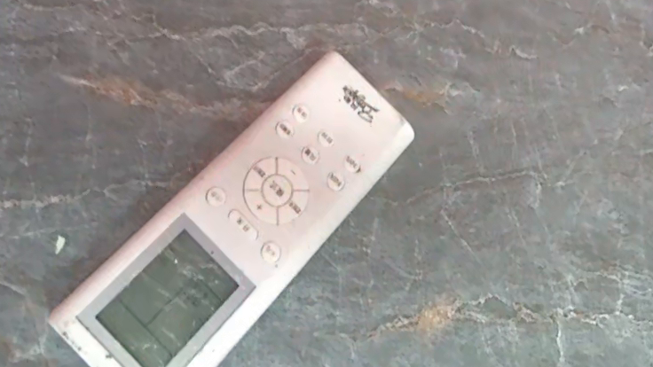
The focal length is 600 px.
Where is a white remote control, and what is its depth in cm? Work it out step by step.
Pixel: (155, 318)
Edges: (191, 183), (287, 284)
Span in the image = sqrt((287 - 191)**2 + (284 - 183)**2) = 139 px
Real span ~ 5.3 cm
Depth = focal length * real span / span in the image = 600 * 5.3 / 139 = 22.9 cm
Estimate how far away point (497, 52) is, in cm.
32.1
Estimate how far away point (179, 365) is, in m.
0.215
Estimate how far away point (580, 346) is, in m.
0.278
